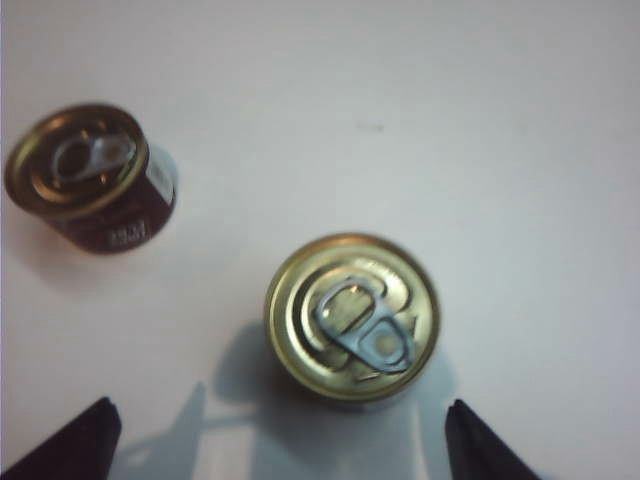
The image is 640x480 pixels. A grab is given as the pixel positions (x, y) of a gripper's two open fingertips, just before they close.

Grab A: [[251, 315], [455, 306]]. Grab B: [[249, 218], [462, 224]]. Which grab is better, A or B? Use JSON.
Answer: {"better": "A", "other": "misses"}

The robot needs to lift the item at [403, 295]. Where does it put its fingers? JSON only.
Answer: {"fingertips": [[248, 347], [459, 323]]}

